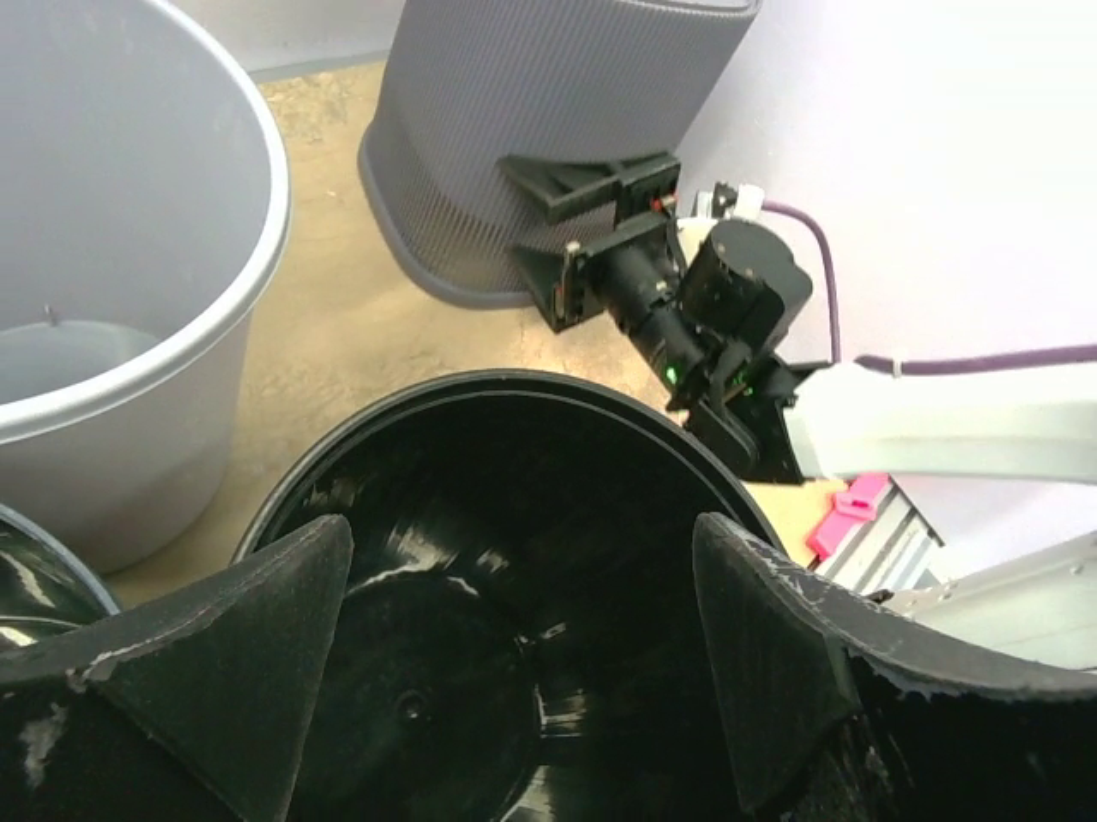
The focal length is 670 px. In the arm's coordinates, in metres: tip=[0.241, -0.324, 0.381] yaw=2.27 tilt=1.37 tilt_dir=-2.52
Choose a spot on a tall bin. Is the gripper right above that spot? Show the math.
Tall bin: pixel (549, 120)
Going straight down, the gripper lands at: (336, 710)
Offset right in the image ≈ 0.062 m
Offset up in the image ≈ 0.353 m
Image right, in the arm's axes = (cos(yaw), sin(yaw)) = (cos(2.27), sin(2.27)) = (-0.644, 0.765)
Image up, in the arm's axes = (-sin(yaw), cos(yaw)) = (-0.765, -0.644)
Move = offset right × image right + offset up × image up = 0.062 × (-0.644, 0.765) + 0.353 × (-0.765, -0.644) = (-0.310, -0.180) m
Goal = tip + move = (0.241, -0.324) + (-0.310, -0.180) = (-0.069, -0.504) m
Length of the move = √((-0.310)² + (-0.180)²) = 0.358 m
Lined up (within 0.02 m)? 0.358 ≥ 0.02, so no
